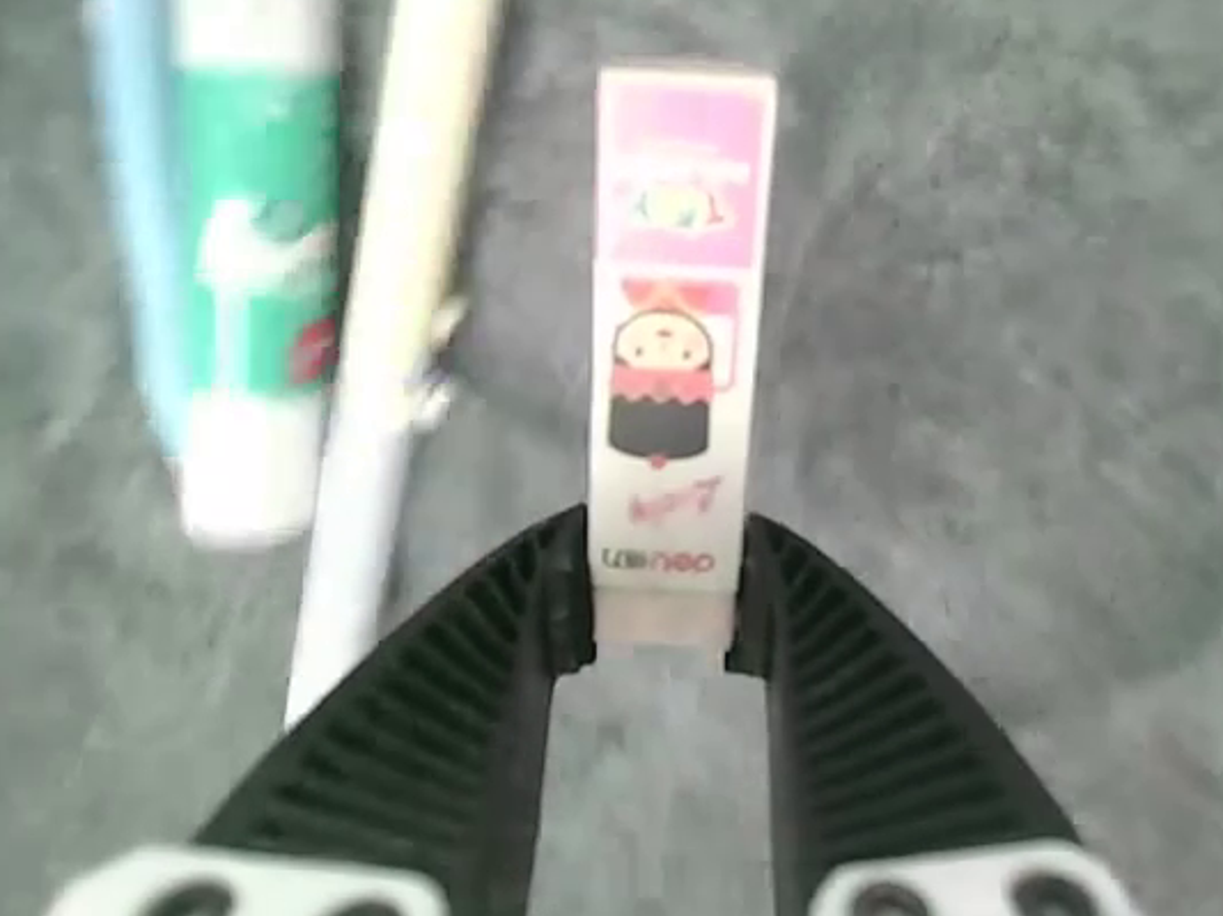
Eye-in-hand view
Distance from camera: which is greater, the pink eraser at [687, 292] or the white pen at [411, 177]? the white pen
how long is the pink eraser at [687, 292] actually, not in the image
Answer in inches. 2.7 inches
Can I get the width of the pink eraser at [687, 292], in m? 0.019 metres
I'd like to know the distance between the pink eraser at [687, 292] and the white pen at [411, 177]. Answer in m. 0.060 metres
